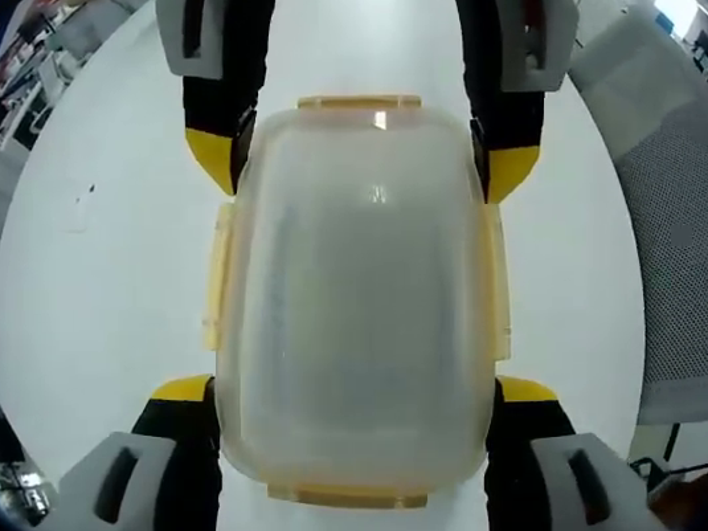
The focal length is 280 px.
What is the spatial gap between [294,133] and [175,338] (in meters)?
0.168

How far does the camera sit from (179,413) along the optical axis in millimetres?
70

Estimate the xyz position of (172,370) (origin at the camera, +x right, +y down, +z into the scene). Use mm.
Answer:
(-136, 80, 168)

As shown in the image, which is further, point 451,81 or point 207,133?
point 451,81

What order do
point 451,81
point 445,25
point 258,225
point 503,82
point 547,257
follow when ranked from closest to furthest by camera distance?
point 503,82
point 258,225
point 547,257
point 451,81
point 445,25

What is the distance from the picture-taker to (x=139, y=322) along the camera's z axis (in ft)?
0.586

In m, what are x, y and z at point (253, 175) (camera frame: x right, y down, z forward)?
(-0.061, -0.053, 0.154)

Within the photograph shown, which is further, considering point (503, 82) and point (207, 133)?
point (207, 133)

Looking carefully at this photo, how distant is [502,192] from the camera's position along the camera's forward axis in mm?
105

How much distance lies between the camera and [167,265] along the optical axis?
188 mm

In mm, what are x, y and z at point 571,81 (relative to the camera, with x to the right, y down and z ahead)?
(273, -228, 214)

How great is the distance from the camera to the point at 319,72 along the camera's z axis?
0.225 m

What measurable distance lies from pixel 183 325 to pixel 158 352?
37mm

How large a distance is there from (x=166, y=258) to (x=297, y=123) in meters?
0.146

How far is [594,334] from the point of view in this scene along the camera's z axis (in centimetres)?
15.1

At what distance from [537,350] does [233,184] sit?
206 mm

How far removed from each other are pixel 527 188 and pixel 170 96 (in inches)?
15.66

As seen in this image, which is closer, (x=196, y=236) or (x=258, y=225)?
(x=258, y=225)

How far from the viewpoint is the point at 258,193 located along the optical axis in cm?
15.3

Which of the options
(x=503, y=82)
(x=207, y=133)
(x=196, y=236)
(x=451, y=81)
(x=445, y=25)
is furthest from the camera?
(x=445, y=25)

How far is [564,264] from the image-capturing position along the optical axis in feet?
0.546

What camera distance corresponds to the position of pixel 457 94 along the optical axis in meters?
0.208

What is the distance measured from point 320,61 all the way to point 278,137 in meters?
0.144
